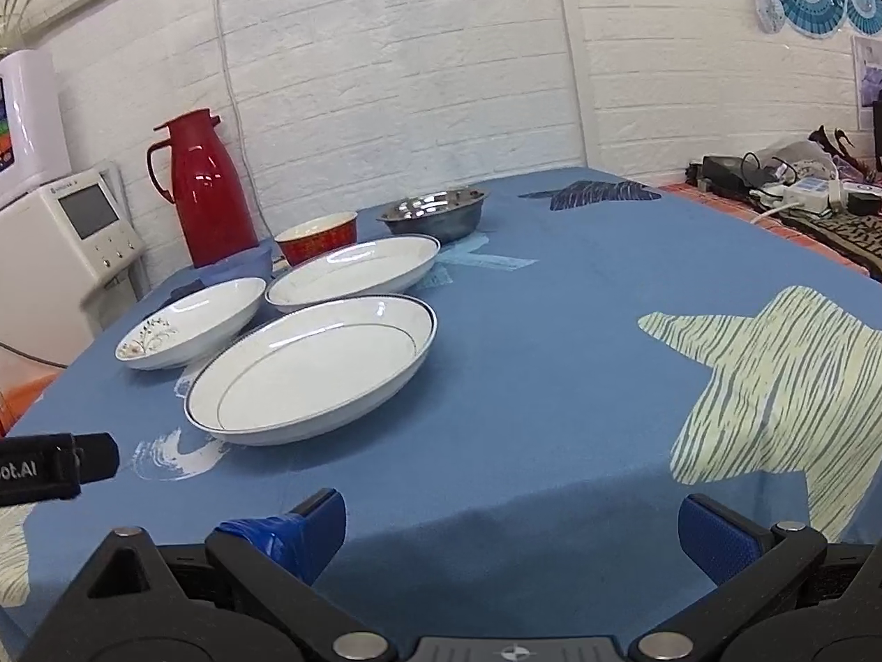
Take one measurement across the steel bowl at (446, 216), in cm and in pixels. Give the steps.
Actual span ≈ 11.3 cm
Edge pixels: (389, 228), (481, 209)
Span in pixels = √((481 - 389)² + (228 - 209)²) = 94 px
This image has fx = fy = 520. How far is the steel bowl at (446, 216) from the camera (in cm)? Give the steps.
Distance = focal length · actual span / span in pixels = 520 · 11.3 / 94 = 62.5 cm
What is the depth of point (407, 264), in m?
0.521
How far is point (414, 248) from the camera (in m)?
0.536
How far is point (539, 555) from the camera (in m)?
0.228
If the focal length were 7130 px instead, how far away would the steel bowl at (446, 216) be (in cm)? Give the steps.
Distance = focal length · actual span / span in pixels = 7130 · 11.3 / 94 = 857.1 cm
